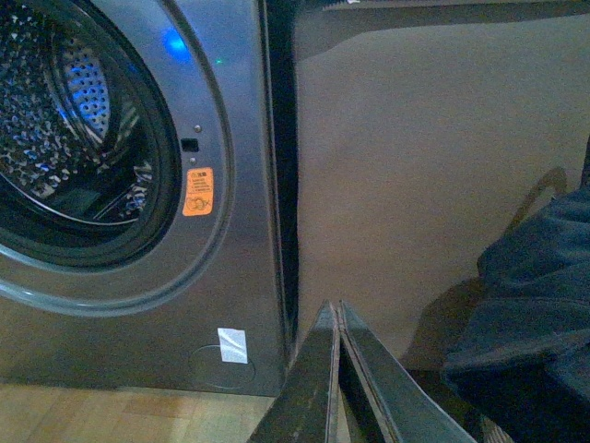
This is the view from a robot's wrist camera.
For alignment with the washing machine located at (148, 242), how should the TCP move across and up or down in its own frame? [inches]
left 8.1in and down 7.7in
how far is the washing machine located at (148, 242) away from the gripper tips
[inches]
roughly 17.3in
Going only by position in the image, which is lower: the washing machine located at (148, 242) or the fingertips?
the fingertips
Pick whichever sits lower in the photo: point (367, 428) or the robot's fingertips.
point (367, 428)
